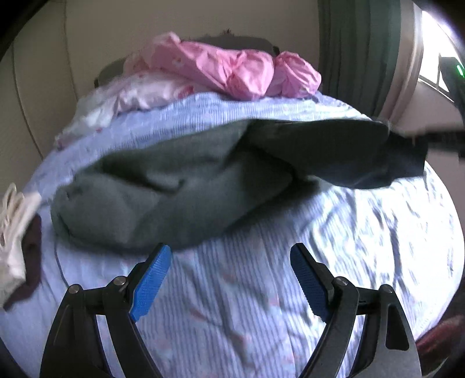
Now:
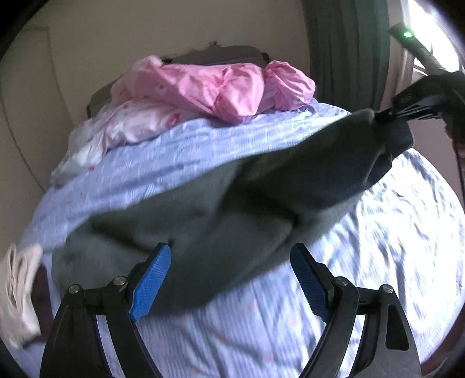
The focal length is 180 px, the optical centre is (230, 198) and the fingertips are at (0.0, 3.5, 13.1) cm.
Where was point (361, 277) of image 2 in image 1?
[358, 232]
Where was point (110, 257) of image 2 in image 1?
[117, 193]
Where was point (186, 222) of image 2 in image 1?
[197, 166]
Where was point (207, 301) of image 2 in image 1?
[213, 234]
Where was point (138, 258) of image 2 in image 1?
[148, 194]
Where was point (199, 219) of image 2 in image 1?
[209, 165]
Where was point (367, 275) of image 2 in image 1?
[363, 232]
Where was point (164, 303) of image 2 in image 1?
[167, 237]
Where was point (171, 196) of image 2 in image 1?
[185, 141]
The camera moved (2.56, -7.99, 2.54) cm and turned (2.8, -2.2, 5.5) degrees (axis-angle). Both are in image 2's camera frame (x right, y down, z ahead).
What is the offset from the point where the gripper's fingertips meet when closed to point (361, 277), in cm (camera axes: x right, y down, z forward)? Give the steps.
In image 1: (358, 232)
Lens distortion: too large to triangulate
Depth ≈ 21.5 cm
Right of the camera ≈ 21.6 cm
Down from the camera ≈ 12.9 cm
From the fingertips = (right, down, depth) − fingertips = (21.6, 12.9, 21.5) − (0.0, 3.5, 13.1) = (21.6, 9.4, 8.4) cm
Is that point where the fingertips would close? no
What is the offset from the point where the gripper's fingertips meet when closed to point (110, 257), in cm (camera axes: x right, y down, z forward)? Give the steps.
In image 1: (117, 193)
Lens distortion: too large to triangulate
Depth ≈ 24.7 cm
Right of the camera ≈ -20.7 cm
Down from the camera ≈ 10.1 cm
From the fingertips = (right, down, depth) − fingertips = (-20.7, 10.1, 24.7) − (0.0, 3.5, 13.1) = (-20.7, 6.6, 11.6) cm
Is that point where the fingertips would close? no
